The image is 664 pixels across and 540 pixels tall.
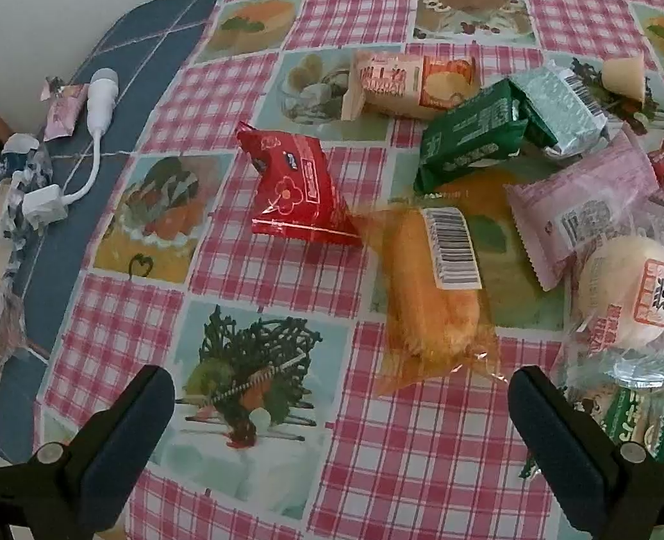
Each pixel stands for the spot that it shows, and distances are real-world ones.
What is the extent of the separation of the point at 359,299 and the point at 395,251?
0.166 ft

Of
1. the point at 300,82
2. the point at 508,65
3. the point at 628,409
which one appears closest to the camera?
the point at 628,409

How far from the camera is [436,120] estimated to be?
237 mm

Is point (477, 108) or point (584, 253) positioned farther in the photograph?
point (477, 108)

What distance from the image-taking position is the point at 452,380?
0.198 meters

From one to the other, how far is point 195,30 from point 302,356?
0.446m

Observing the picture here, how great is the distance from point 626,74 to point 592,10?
144 mm

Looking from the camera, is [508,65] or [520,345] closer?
[520,345]

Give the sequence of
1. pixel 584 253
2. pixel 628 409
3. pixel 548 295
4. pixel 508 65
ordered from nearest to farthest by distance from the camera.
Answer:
pixel 628 409
pixel 584 253
pixel 548 295
pixel 508 65

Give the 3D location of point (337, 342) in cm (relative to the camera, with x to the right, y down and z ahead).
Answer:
(0.3, 4.1, 22.4)

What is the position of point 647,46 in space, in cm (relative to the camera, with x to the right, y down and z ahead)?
(30.7, -21.5, 24.3)

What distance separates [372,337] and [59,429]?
26.0cm

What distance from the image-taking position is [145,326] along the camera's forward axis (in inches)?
10.35

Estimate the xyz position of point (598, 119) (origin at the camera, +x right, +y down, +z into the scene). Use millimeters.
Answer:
(166, -92, 190)

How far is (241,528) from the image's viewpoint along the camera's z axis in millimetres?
184

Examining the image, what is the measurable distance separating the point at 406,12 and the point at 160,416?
0.397m

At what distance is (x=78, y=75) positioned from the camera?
1.628ft

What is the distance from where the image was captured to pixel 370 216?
249 mm

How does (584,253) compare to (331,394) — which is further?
(331,394)

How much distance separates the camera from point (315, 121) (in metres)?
0.296

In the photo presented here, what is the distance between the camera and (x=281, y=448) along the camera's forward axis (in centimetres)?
20.4

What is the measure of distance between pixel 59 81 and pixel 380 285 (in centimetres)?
52.3

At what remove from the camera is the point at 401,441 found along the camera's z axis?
19.1 centimetres
